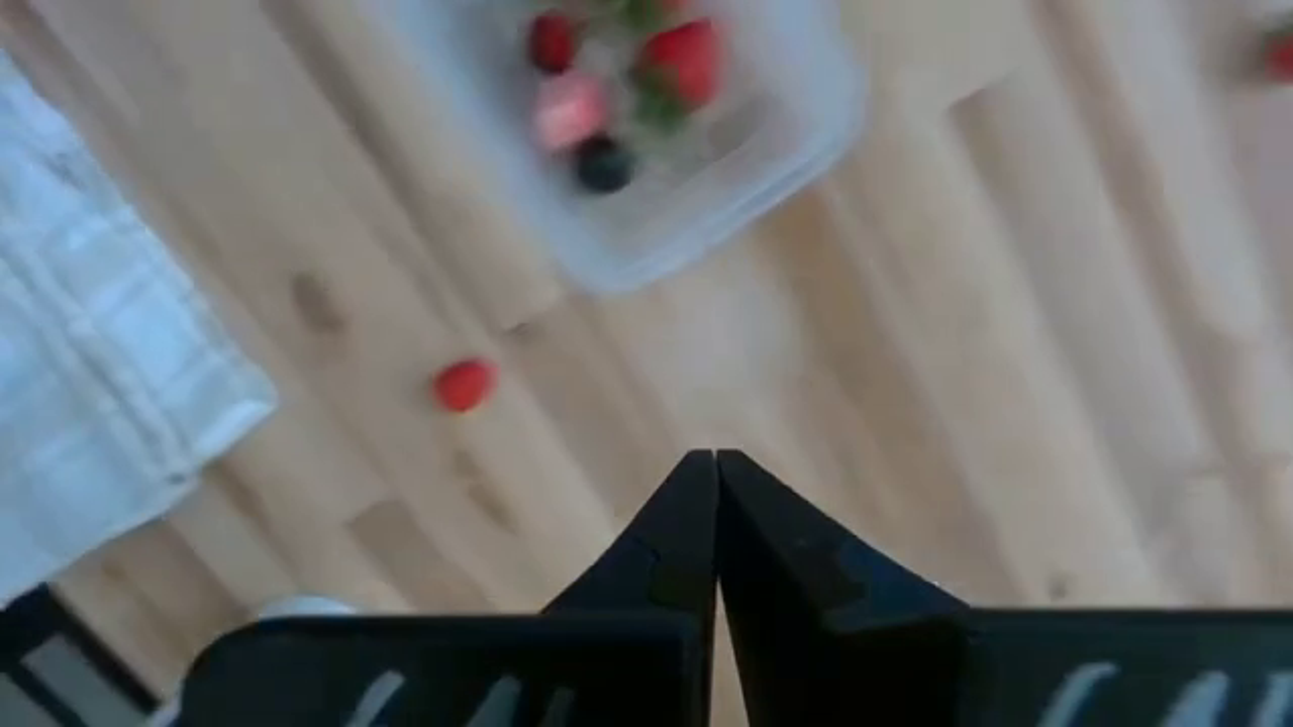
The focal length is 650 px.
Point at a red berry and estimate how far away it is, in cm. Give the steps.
Pixel: (465, 382)
Edge pixels: (440, 400), (493, 368)
Size in pixels = √((493 − 440)² + (400 − 368)²) = 62 px
Real size ≈ 2.9 cm
Distance = focal length × real size / size in pixels = 650 × 2.9 / 62 = 30.4 cm
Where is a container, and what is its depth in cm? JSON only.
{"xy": [778, 124], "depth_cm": 27.5}
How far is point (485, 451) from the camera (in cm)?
33.2
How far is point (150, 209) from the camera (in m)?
0.306
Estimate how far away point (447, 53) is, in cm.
27.2
